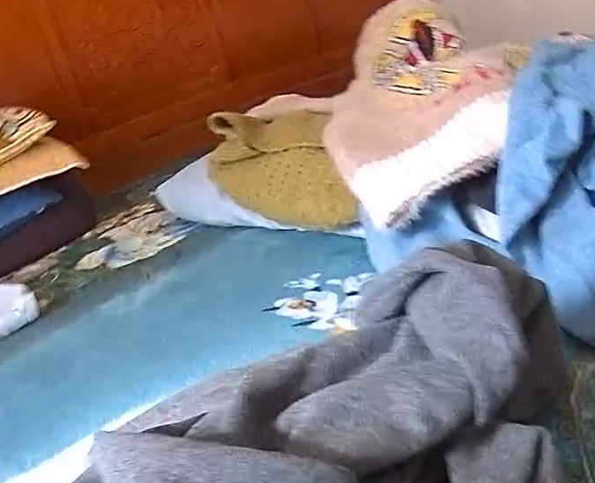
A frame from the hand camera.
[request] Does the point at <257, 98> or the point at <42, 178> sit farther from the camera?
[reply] point at <257, 98>
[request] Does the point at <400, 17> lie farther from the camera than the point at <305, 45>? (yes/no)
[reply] no
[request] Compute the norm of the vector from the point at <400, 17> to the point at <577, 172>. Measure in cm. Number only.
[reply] 40.3
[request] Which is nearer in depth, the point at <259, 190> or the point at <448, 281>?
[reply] point at <448, 281>
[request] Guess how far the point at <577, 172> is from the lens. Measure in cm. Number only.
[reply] 45.4
